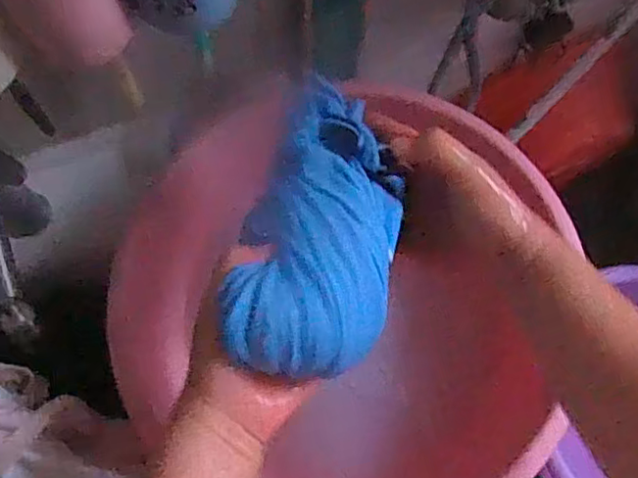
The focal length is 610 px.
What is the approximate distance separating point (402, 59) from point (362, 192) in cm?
36.8

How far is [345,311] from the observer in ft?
1.10

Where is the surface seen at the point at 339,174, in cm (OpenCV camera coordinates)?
(1.3, -3.9, 36.9)

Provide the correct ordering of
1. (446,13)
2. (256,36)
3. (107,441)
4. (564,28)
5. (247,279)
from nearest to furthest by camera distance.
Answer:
(247,279) < (107,441) < (256,36) < (446,13) < (564,28)

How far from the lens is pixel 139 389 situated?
45.4cm

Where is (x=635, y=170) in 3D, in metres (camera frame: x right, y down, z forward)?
(0.576, -0.124, 1.106)

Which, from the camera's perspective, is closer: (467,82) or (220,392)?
(220,392)

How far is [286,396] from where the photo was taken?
360mm

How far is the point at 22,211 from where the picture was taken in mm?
552

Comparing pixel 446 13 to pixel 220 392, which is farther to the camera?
pixel 446 13

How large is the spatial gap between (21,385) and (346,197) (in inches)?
11.87

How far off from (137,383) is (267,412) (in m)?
0.15

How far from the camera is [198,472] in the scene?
31.9 cm

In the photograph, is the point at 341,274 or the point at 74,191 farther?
the point at 74,191

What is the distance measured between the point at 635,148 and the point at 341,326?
96.7 cm

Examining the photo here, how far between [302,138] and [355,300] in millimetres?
105

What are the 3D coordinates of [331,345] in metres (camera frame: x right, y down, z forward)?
(0.007, 0.058, 0.332)

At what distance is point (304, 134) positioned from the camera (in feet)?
1.22

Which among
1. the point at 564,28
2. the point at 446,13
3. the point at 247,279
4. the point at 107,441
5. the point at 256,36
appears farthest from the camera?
the point at 564,28

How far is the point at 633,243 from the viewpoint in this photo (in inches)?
44.74

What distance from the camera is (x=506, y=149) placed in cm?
48.6

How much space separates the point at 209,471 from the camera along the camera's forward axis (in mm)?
322

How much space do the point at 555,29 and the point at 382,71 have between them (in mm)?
261
